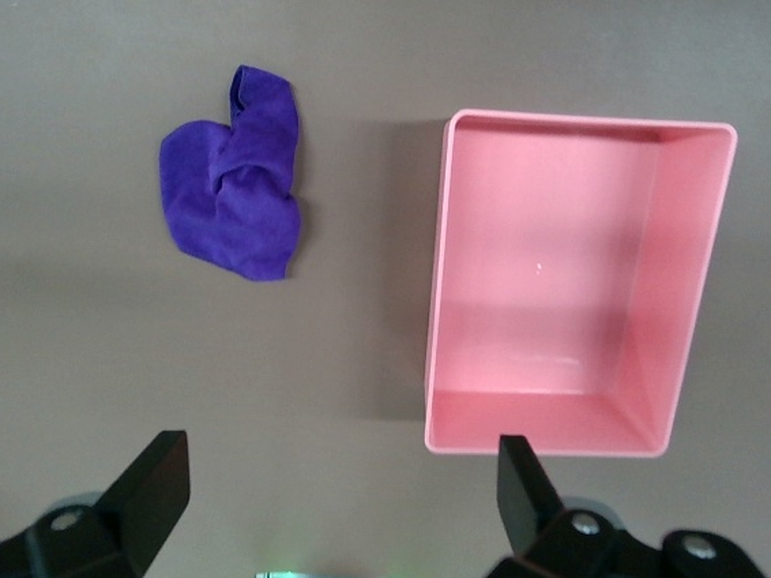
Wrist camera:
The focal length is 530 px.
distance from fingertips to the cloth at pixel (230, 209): 37.7 cm.
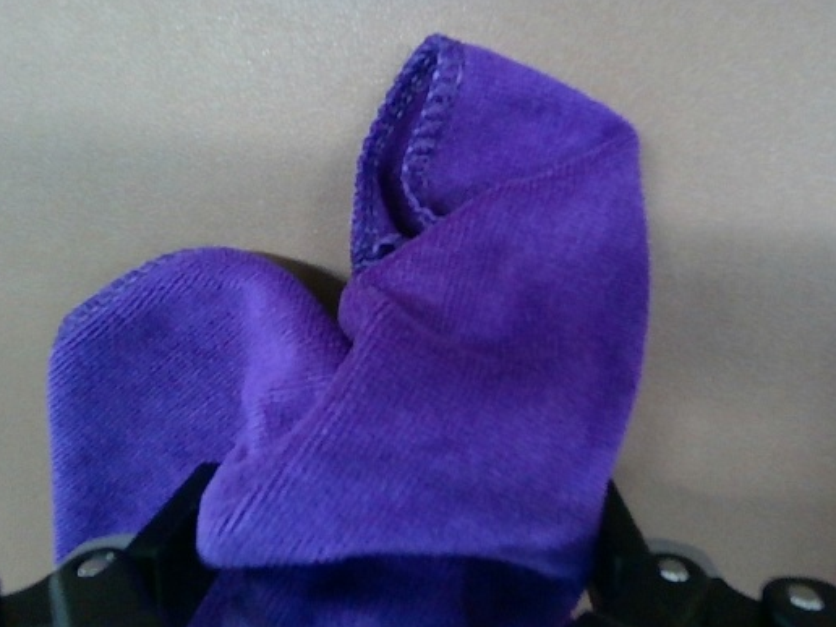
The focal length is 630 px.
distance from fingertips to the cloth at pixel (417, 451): 6.5 cm.
